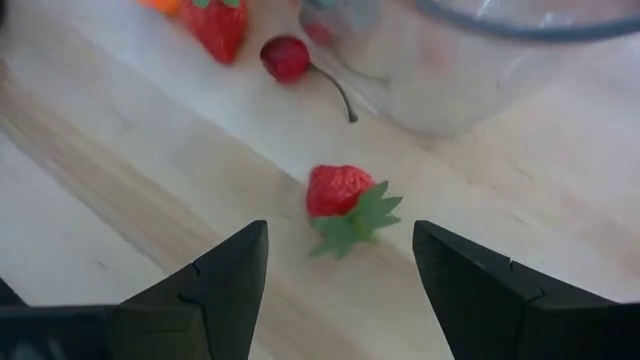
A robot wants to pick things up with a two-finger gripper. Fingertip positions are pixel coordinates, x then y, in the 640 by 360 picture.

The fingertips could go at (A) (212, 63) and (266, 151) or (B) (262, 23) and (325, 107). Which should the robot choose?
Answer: B

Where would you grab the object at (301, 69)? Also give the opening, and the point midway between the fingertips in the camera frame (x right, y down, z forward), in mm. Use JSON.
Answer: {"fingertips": [[253, 89], [329, 39]], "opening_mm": 43, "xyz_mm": [-14, -54, 156]}

